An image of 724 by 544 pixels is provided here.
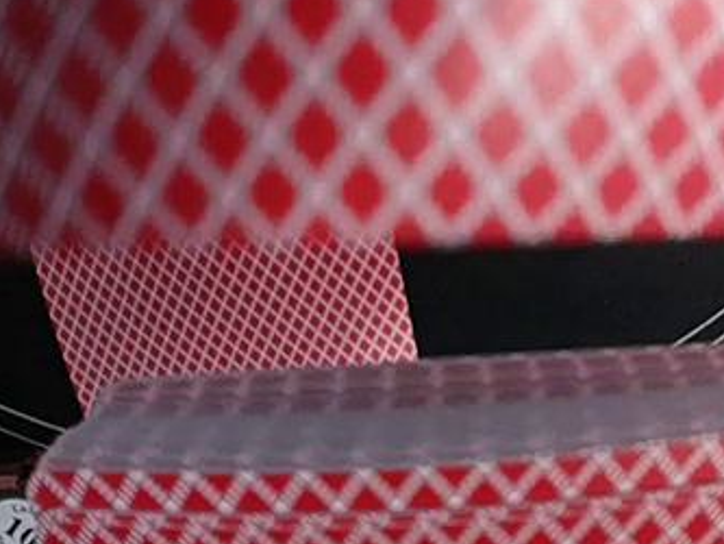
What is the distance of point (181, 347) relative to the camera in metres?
0.17

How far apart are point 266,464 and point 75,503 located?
0.01m

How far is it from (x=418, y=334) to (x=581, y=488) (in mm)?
124

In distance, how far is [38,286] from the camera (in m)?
0.17

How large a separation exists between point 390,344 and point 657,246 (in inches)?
2.65

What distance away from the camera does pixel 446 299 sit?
167 mm

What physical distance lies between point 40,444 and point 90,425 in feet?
0.48

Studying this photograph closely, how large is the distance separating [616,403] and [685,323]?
0.441ft

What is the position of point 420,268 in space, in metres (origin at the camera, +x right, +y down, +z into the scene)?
(0.013, -0.001, 0.165)

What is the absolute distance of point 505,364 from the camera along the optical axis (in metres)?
0.06

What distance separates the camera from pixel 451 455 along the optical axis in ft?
0.15

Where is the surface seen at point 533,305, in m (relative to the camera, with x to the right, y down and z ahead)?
(0.040, 0.008, 0.168)

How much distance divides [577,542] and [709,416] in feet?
0.04

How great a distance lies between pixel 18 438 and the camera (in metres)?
0.18

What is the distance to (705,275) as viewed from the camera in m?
0.17

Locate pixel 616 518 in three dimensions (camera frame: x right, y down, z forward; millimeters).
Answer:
(17, 17, 46)

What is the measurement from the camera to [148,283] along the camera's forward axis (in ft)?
0.54

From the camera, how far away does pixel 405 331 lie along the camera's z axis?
0.552 ft
